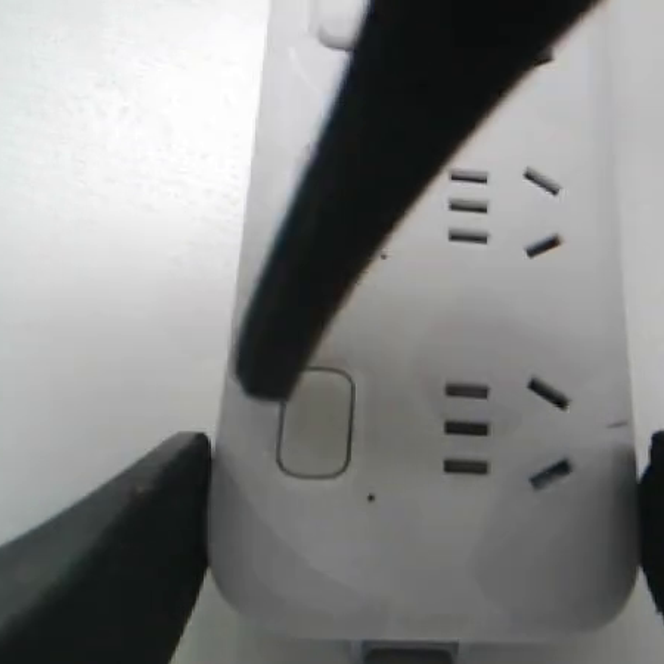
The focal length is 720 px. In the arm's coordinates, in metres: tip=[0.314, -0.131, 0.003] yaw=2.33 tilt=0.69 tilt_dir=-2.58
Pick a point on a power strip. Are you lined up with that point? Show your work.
Power strip: pixel (428, 531)
Spot straight below the gripper: (435, 514)
Gap right in the image ≈ -0.002 m
Gap up in the image ≈ -0.004 m
Image right, in the arm's axes = (cos(yaw), sin(yaw)) = (cos(2.33), sin(2.33)) = (-0.688, 0.725)
Image up, in the arm's axes = (-sin(yaw), cos(yaw)) = (-0.725, -0.688)
Move = gap right × image right + gap up × image up = -0.002 × (-0.688, 0.725) + (-0.004) × (-0.725, -0.688) = (0.004, 0.001) m
Target = tip + move = (0.314, -0.131) + (0.004, 0.001) = (0.318, -0.130) m
Length of the move = √(0.004² + 0.001²) = 0.004 m
Lined up (within 0.02 m)? 0.004 < 0.02, so yes
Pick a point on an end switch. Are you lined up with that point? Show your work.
End switch: pixel (313, 425)
Spot straight below the gripper: (435, 514)
Gap right in the image ≈ -0.021 m
Gap up in the image ≈ 0.013 m
Image right, in the arm's axes = (cos(yaw), sin(yaw)) = (cos(2.33), sin(2.33)) = (-0.688, 0.725)
Image up, in the arm's axes = (-sin(yaw), cos(yaw)) = (-0.725, -0.688)
Move = gap right × image right + gap up × image up = -0.021 × (-0.688, 0.725) + 0.013 × (-0.725, -0.688) = (0.005, -0.024) m
Target = tip + move = (0.314, -0.131) + (0.005, -0.024) = (0.319, -0.155) m
Length of the move = √(0.005² + (-0.024)²) = 0.025 m
Lined up (within 0.02 m)? 0.025 ≥ 0.02, so no
